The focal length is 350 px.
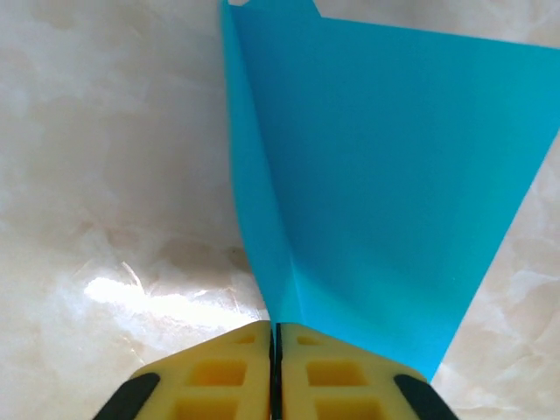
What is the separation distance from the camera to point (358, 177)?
0.110 meters

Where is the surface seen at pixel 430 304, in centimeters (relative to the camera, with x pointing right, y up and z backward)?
(5.9, -3.5, -12.9)

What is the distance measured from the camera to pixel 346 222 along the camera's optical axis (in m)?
0.114

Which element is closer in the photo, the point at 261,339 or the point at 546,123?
the point at 261,339

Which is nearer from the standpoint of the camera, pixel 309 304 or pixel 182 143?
pixel 182 143

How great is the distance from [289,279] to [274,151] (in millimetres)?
43

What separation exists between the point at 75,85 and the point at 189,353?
0.243 feet

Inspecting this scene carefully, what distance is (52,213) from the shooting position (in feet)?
0.320

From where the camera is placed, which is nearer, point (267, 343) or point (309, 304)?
point (267, 343)

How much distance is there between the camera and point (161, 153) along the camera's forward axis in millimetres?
98

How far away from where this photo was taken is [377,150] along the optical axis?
0.108 metres

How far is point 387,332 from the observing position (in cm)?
12.9

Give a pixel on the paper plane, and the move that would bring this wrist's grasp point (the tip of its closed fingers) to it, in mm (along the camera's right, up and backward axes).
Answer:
(376,157), offset (32, 52, -15)

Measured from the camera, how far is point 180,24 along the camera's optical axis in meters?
0.090

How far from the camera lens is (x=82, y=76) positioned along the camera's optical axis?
8.9 centimetres

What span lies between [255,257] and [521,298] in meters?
0.109

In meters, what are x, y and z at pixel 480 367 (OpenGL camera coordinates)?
(0.087, -0.065, -0.143)
